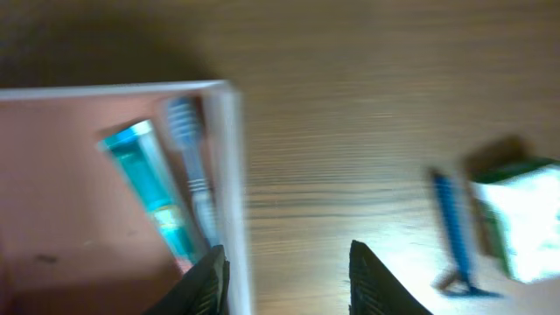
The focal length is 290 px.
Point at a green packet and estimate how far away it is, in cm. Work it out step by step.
Location: (516, 189)
Edges: (512, 163), (542, 279)
Size in the image = sqrt((542 - 512)**2 + (279 - 163)**2) = 120 px
Physical size ~ 9.0 cm
Depth = focal length * physical size / size in the image = 290 * 9.0 / 120 = 21.8 cm
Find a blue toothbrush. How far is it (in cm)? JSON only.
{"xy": [185, 130], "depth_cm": 20.4}
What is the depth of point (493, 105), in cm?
22.4
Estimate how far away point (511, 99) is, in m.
0.224
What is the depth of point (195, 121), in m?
0.210
